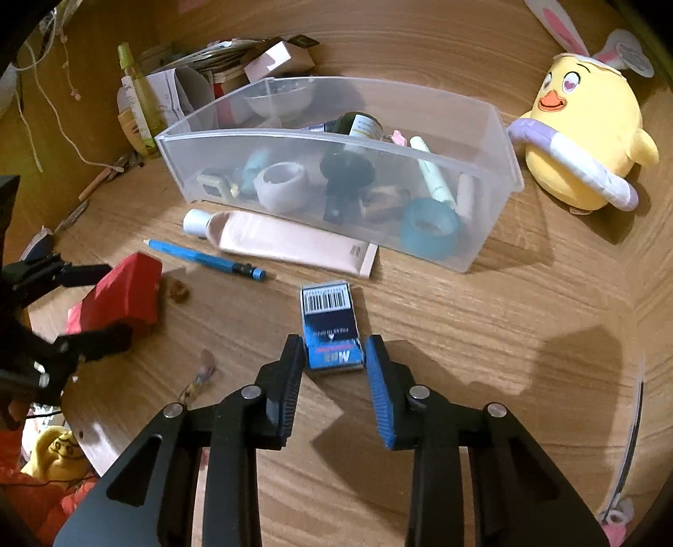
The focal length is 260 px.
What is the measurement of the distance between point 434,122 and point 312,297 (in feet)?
0.694

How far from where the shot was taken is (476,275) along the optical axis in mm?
150

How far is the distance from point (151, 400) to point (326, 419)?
0.345ft

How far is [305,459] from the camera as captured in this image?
0.099 m

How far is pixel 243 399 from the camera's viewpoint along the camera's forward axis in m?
0.073

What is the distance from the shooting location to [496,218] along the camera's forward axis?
108mm

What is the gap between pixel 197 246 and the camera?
0.184m

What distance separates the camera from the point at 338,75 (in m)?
0.296

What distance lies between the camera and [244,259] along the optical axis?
171 mm

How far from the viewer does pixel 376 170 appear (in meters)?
0.120

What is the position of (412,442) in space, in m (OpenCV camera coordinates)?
(0.024, 0.048, 0.063)

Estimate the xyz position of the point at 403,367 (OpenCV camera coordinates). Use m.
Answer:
(0.028, 0.034, 0.094)

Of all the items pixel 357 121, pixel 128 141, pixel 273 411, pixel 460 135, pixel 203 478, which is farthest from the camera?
pixel 128 141

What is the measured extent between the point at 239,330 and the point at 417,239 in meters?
0.117

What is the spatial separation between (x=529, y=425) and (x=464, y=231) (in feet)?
0.375

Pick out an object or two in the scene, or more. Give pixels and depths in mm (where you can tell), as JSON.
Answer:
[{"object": "pink tube", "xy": [286, 240], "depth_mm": 164}, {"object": "small blue box", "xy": [330, 324], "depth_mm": 130}, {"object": "yellow plush chick", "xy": [584, 139]}, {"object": "clear plastic bin", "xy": [336, 137]}, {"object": "blue pencil", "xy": [202, 256], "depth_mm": 169}]

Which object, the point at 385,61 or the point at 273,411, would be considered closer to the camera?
the point at 273,411

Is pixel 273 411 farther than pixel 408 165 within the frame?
No
